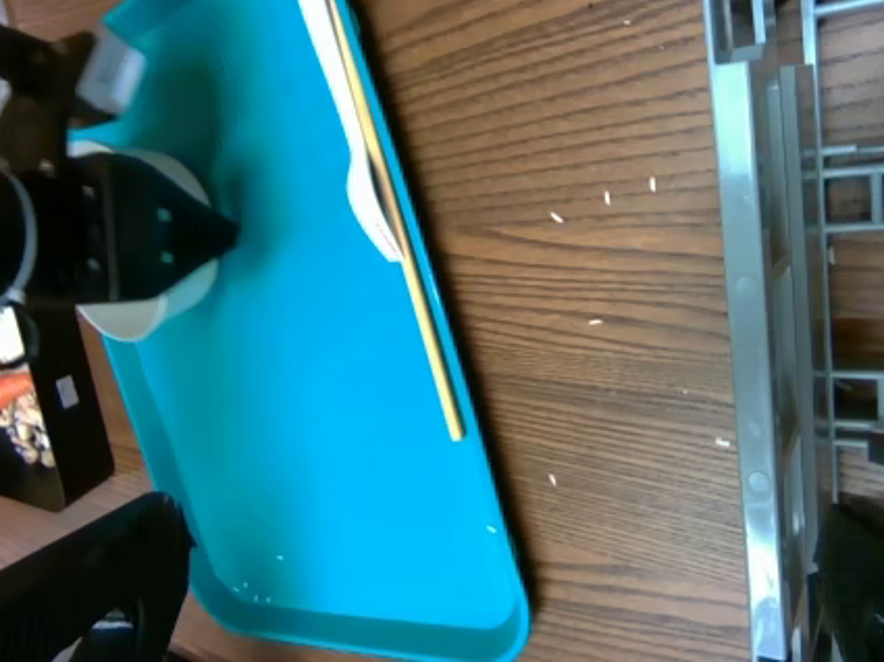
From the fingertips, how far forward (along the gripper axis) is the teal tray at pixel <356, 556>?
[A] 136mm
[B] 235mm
B
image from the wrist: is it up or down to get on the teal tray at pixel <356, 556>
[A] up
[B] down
B
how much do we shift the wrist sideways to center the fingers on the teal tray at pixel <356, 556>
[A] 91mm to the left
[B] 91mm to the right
A
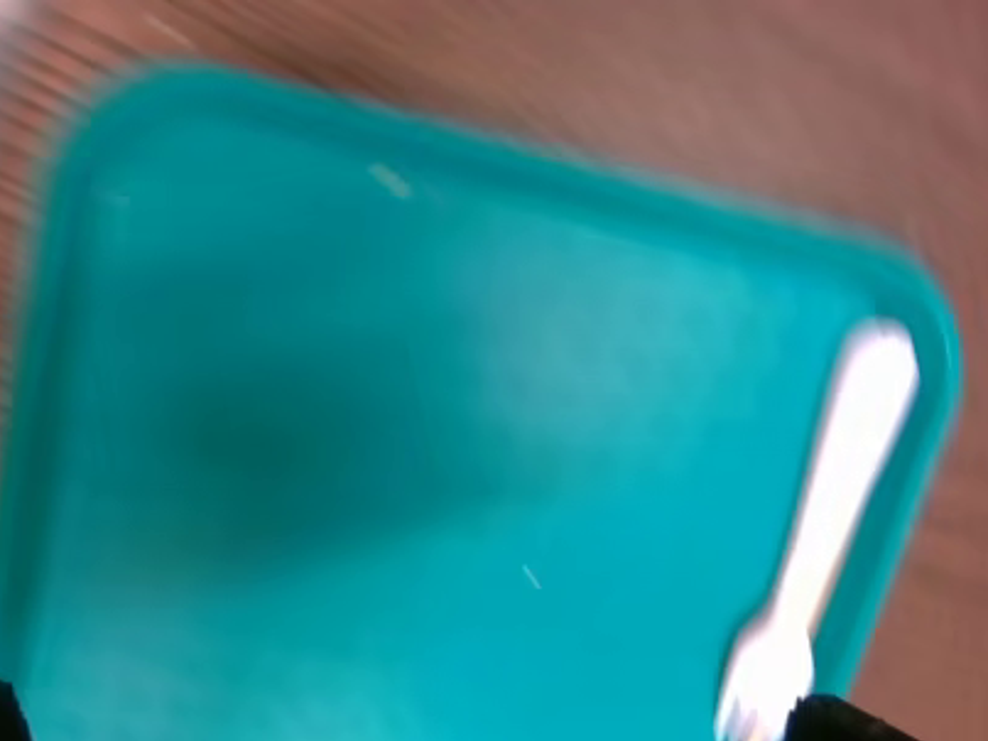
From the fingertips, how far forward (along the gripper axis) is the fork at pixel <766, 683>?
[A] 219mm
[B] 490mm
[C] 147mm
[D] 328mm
C
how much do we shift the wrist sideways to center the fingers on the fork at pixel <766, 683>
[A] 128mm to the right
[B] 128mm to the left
A
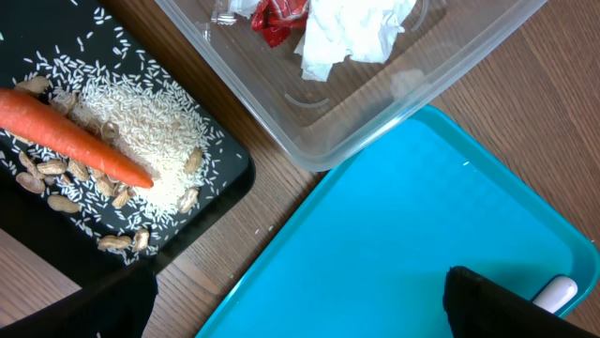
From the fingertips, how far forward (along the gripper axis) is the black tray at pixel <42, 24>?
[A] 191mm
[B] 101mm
A
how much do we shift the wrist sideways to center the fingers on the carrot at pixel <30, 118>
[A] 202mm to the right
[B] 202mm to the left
B
